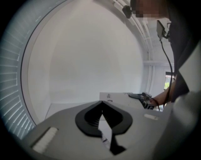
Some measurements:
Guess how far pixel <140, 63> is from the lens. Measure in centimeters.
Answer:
Approx. 121.6 cm
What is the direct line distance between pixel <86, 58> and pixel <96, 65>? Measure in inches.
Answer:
Approx. 4.6 in
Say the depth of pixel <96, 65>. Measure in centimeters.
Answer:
Approx. 49.0 cm
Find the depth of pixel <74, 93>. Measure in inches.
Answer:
Approx. 16.3 in
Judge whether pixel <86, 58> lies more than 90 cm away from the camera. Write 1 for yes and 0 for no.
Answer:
0
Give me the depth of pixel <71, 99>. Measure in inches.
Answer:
Approx. 15.8 in
